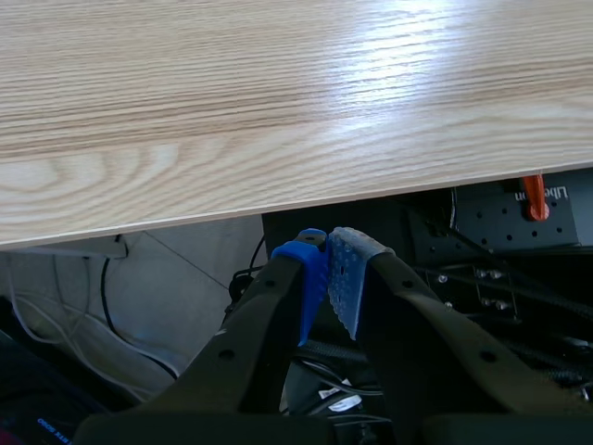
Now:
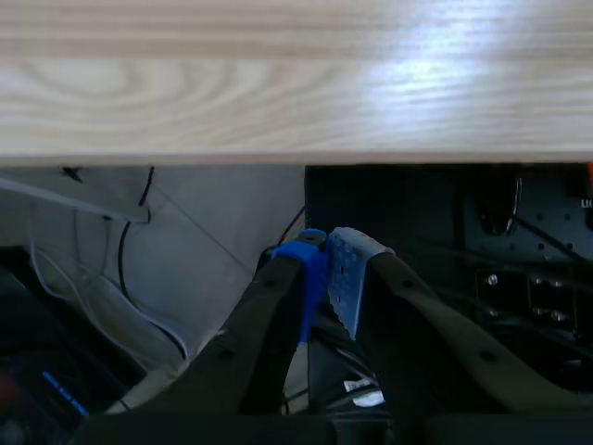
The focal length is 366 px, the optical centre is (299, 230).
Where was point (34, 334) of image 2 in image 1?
[25, 382]
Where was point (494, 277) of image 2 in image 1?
[444, 276]
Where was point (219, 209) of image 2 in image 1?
[195, 235]
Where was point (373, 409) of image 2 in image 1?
[349, 413]
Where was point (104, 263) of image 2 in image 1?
[88, 302]
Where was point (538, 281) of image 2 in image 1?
[482, 274]
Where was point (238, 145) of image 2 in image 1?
[159, 216]
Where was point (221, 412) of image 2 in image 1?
on the gripper
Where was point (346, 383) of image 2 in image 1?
[320, 392]
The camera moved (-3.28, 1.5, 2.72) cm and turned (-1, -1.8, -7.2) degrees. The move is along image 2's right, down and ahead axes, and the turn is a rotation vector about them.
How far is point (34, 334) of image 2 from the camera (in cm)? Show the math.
Same point in image 1: (25, 382)
Lens distortion: small
Without the rotation = (25, 382) rotated by (1, 1.8, 7.2) degrees = (28, 337)
Shift in x = 28 - 34 = -6 px, too small to triangulate
Depth ≈ 72.9 cm
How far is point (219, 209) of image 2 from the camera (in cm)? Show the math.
Same point in image 1: (195, 235)
Lens distortion: small
Without the rotation = (195, 235) rotated by (1, 1.8, 7.2) degrees = (208, 216)
Shift in x = 208 - 219 = -11 px
Pixels from centre = 208 - 299 = -91 px
Depth = (focal length * move right - pixels from centre * move ahead) / shift = (366 * (-3.28) - (-91) * 2.72) / (-11) = (-1200.48 - (-247.52)) / (-11) = -952.96 / (-11) = 86.6 cm
